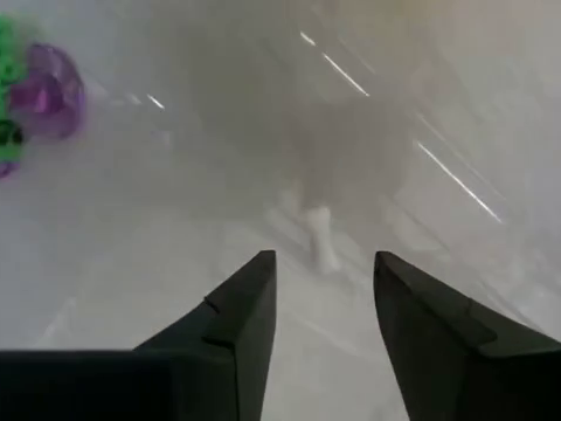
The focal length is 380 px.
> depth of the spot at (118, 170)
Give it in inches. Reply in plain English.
The camera sees the spot at (118, 170) at a depth of 4.6 inches.
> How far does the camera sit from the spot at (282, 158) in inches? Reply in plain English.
The distance between the camera and the spot at (282, 158) comes out to 4.7 inches.
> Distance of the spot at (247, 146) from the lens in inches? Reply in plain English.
The distance between the lens and the spot at (247, 146) is 4.6 inches.
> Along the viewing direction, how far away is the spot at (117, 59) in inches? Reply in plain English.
Measured from the camera, the spot at (117, 59) is 4.1 inches away.
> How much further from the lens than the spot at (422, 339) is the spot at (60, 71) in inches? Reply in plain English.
The difference in camera distance, the spot at (60, 71) minus the spot at (422, 339), is 1.0 inches.
